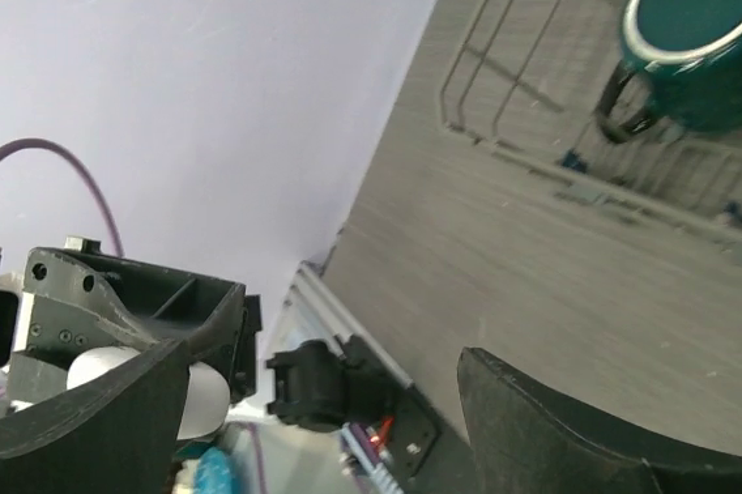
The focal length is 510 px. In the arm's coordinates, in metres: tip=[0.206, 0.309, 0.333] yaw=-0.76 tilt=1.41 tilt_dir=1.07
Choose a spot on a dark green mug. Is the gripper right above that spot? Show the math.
Dark green mug: pixel (682, 28)
Where the gripper would land: right of the picture
Offset right in the picture ≈ 0.060 m, ignoring height (the point only appears left of the landing spot because of the viewpoint)
Offset up in the picture ≈ 0.197 m
Picture right, in the arm's axes = (cos(yaw), sin(yaw)) = (cos(-0.76), sin(-0.76)) = (0.725, -0.689)
Picture up, in the arm's axes = (-sin(yaw), cos(yaw)) = (0.689, 0.725)
Move = offset right · picture right + offset up · picture up = 0.060 · (0.725, -0.689) + 0.197 · (0.689, 0.725) = (0.179, 0.101) m
Goal = tip + move = (0.206, 0.309) + (0.179, 0.101) = (0.385, 0.410) m
Length of the move = √(0.179² + 0.101²) = 0.206 m
Lined up (within 0.02 m)? 0.206 ≥ 0.02, so no
